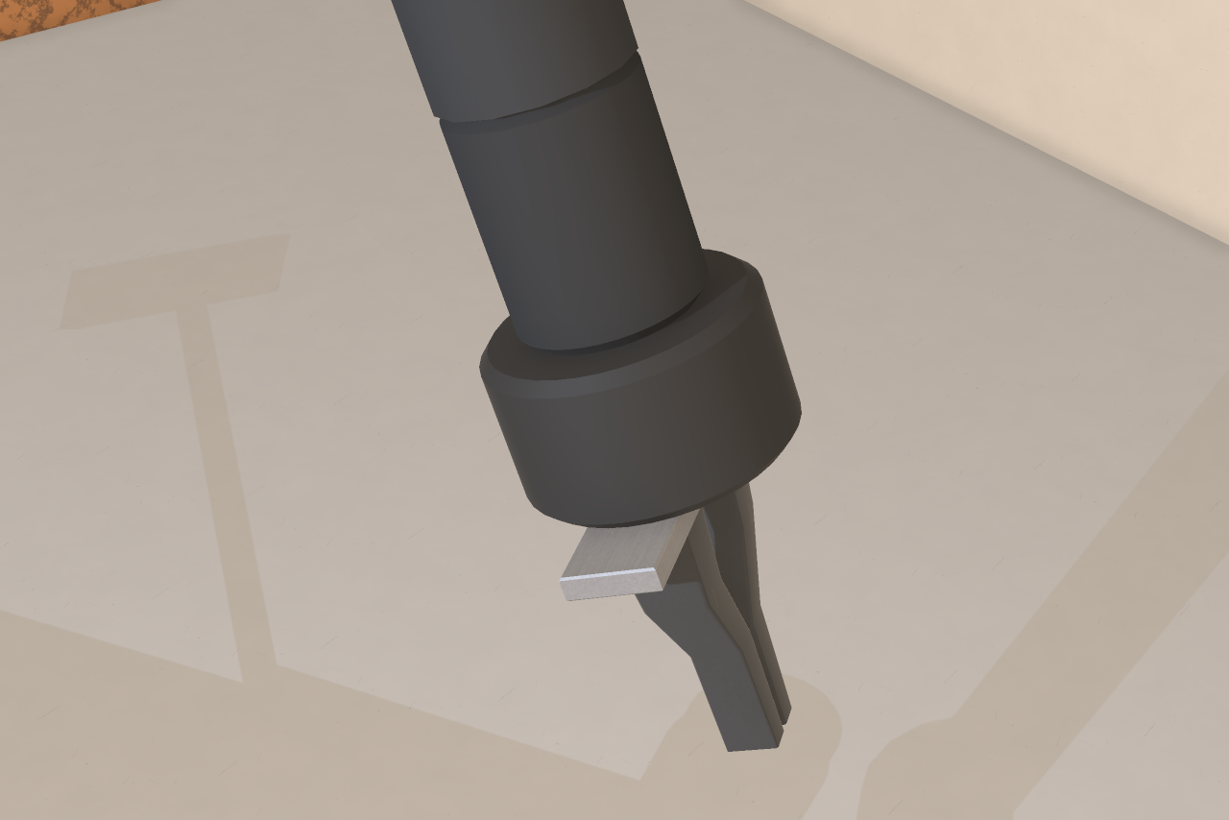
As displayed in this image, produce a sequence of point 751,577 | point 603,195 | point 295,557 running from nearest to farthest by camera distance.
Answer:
point 603,195 < point 751,577 < point 295,557

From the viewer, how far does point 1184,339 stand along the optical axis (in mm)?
3150

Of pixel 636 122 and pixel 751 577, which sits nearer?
pixel 636 122

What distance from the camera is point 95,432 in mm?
2907

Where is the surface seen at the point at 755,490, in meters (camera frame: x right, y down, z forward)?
(0.186, 0.106, 2.820)

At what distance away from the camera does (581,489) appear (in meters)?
0.457

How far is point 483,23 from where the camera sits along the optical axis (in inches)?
16.49

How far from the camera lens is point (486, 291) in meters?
3.233

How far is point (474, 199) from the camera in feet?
1.463

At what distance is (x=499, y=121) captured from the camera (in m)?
0.431

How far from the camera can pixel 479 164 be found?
0.437m

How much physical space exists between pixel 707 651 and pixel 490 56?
0.154 m

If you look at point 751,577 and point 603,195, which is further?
point 751,577

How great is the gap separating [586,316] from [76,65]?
3610 mm

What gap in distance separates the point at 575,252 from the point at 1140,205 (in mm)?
3189

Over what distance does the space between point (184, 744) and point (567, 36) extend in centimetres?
208.4

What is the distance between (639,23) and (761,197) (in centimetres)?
71.6

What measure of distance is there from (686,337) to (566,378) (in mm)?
27

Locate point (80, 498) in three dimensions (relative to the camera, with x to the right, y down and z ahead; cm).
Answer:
(-69.7, 11.6, 278.1)

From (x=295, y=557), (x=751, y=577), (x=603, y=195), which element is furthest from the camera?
(x=295, y=557)

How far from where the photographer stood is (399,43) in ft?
13.030

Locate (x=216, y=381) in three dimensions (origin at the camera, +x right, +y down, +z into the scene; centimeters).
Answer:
(-56.3, -4.0, 301.6)
